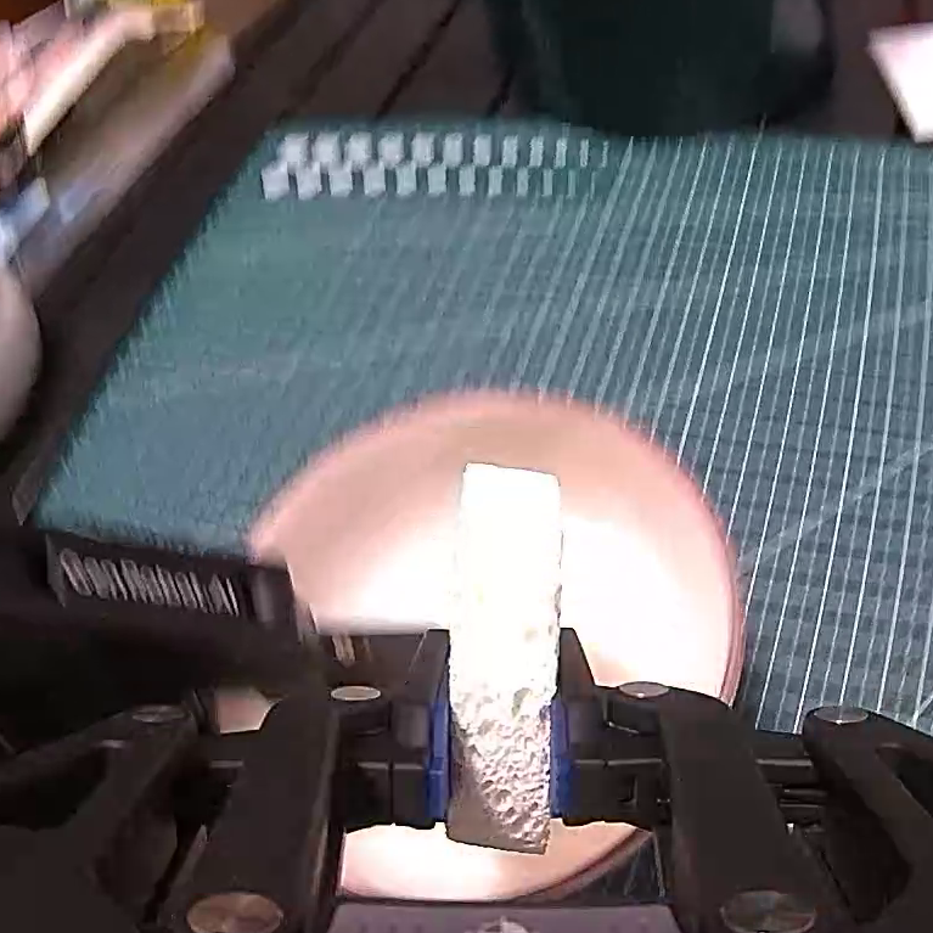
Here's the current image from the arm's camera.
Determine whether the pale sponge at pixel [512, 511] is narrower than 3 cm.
yes

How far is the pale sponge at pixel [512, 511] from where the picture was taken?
About 0.115 m.

